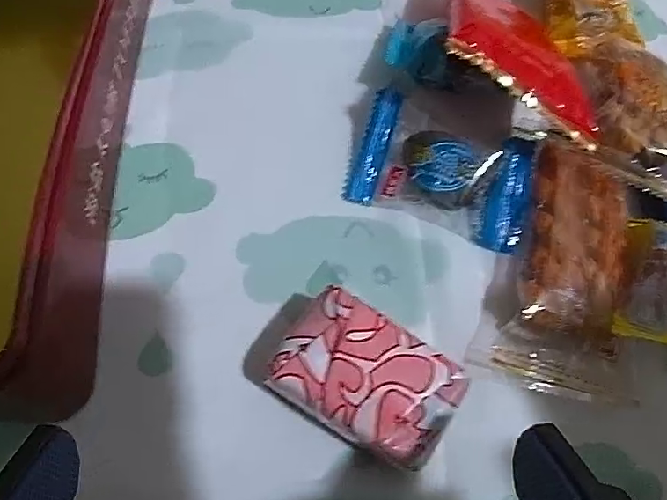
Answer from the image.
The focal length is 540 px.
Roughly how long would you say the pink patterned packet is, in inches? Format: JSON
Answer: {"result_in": 1.9}
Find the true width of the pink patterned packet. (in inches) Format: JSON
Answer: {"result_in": 1.3}
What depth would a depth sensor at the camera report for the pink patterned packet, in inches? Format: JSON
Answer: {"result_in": 5.5}
